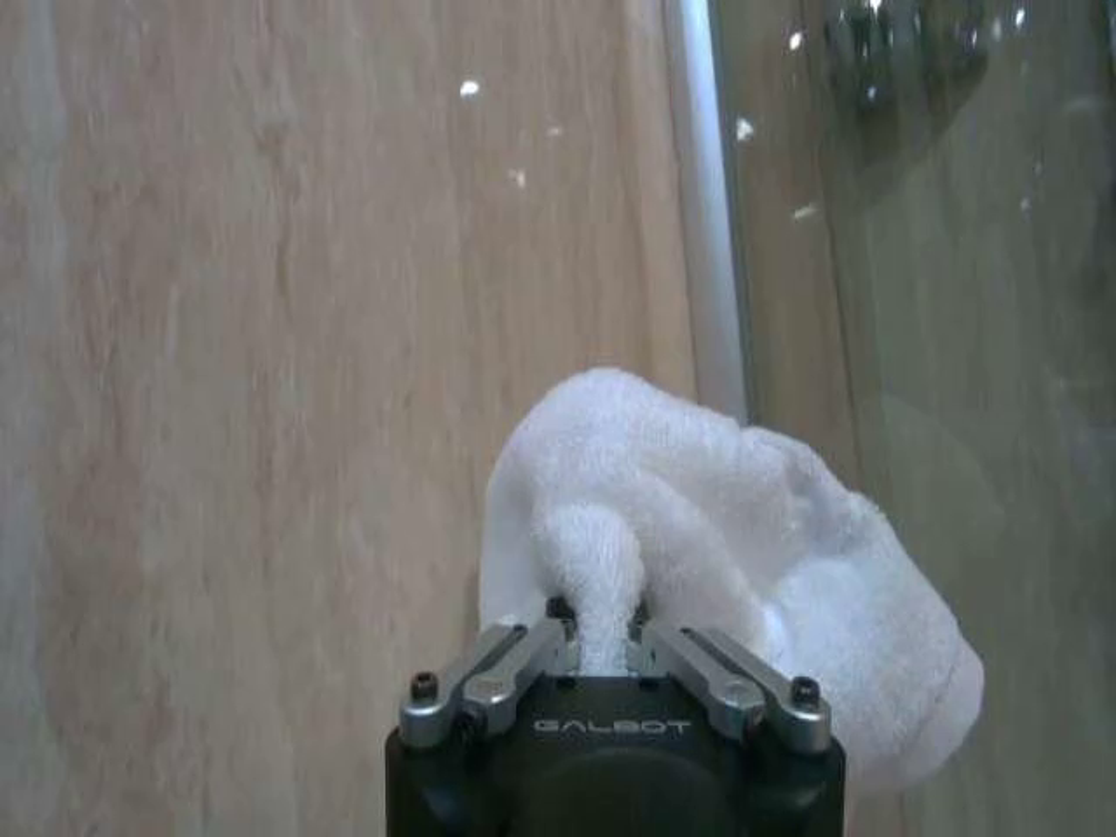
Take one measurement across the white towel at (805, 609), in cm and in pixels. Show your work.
Real size: about 19.3 cm
Opposite edges: (496, 469), (980, 689)
Size in pixels = sqrt((980 - 496)^2 + (689 - 469)^2) = 532 px
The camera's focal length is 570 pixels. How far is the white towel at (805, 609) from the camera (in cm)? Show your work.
Depth = focal length * real size / size in pixels = 570 * 19.3 / 532 = 20.7 cm
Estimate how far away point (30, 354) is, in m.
0.17
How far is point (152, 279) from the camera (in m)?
0.19
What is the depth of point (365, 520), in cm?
24.0
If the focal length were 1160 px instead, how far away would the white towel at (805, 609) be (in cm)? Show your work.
Depth = focal length * real size / size in pixels = 1160 * 19.3 / 532 = 42.1 cm
